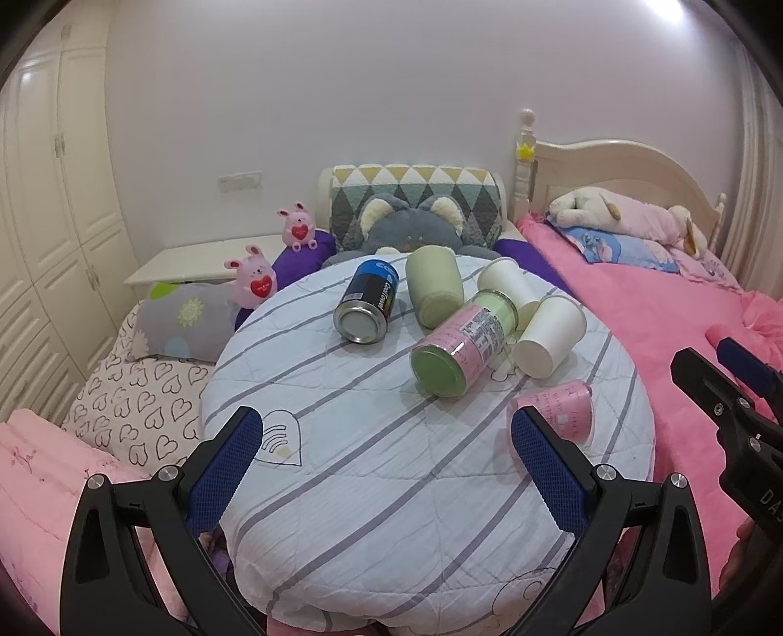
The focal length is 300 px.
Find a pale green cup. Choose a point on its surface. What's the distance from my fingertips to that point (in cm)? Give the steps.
Where the fingertips would meet: pixel (384, 400), depth: about 13.1 cm
Pale green cup: pixel (436, 286), depth: about 36.0 cm
Forward = object depth - fingertip depth = 36.0 - 13.1 = 22.9 cm
Right of the fingertips: about 6.3 cm
Down from the fingertips: about -7.7 cm
Straight-line distance = sqrt(forward^2 + right^2 + down^2) = sqrt(22.9^2 + 6.3^2 + (-7.7)^2) = 25.0 cm
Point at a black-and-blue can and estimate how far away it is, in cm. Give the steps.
Pixel: (367, 306)
Edge pixels: (343, 295), (392, 308)
Span in the image = sqrt((392 - 343)^2 + (308 - 295)^2) = 51 px
True span: about 5.8 cm
Depth = focal length * true span / span in the image = 300 * 5.8 / 51 = 34.1 cm
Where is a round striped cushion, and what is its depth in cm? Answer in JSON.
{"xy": [392, 465], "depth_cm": 23.3}
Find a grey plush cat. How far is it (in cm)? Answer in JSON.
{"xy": [411, 235], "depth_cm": 96.1}
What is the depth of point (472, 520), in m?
0.188
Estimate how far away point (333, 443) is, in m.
0.249
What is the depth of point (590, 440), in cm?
22.9
